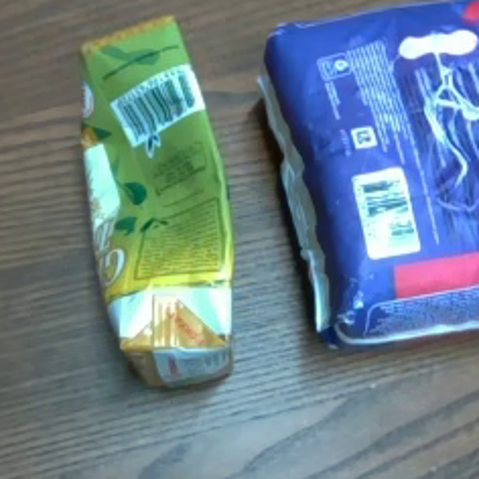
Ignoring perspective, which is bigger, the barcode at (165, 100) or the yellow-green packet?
The yellow-green packet.
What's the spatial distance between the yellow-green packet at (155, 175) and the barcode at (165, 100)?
2.8 cm.
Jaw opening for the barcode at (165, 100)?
1.9 cm.
